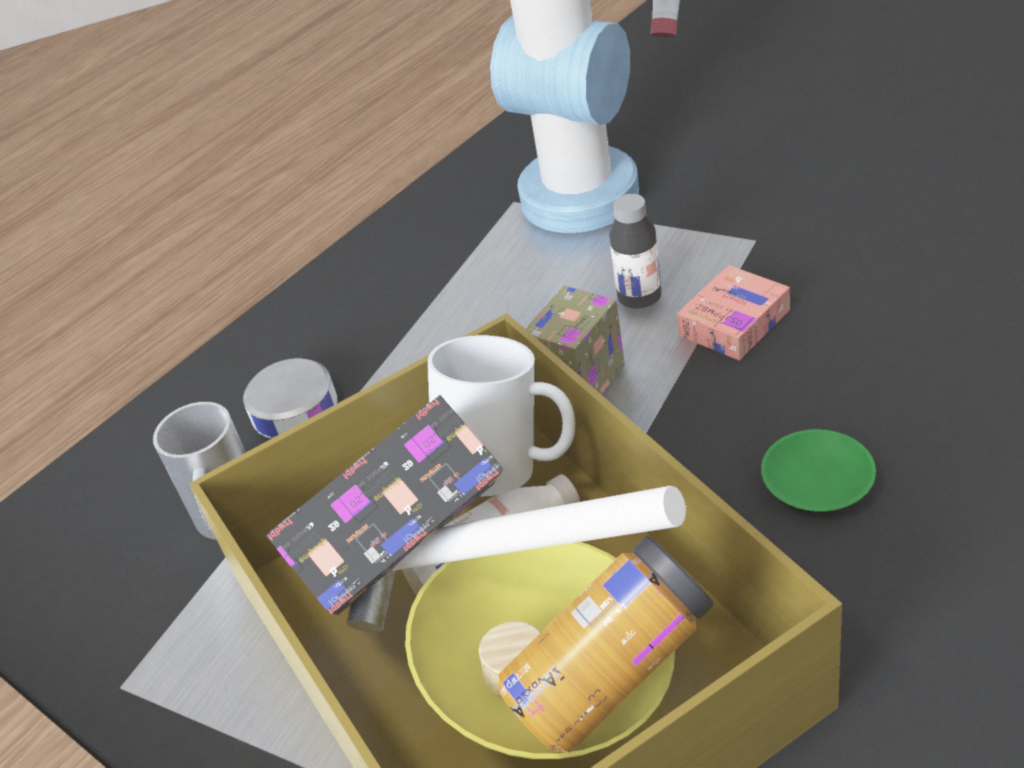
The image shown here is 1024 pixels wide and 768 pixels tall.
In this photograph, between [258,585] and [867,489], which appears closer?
[258,585]

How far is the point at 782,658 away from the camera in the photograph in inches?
29.86

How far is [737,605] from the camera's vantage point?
89.5cm

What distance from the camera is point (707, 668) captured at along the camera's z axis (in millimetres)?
881

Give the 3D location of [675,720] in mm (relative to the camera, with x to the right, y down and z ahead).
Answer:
(98, 202, 723)

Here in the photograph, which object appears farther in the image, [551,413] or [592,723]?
[551,413]

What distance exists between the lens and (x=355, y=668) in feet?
3.055

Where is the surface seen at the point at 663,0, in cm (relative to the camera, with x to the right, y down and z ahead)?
(17.6, -44.6, 139.9)

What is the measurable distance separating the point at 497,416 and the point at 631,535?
15.7cm

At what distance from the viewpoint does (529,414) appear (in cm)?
95.7

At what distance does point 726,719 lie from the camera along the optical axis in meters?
0.759

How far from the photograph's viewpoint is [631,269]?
1.169 metres

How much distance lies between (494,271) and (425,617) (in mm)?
534

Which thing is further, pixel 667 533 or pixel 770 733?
pixel 667 533

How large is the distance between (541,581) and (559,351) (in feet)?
0.828

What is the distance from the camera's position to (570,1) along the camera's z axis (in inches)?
45.83

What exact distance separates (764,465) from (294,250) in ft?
6.679
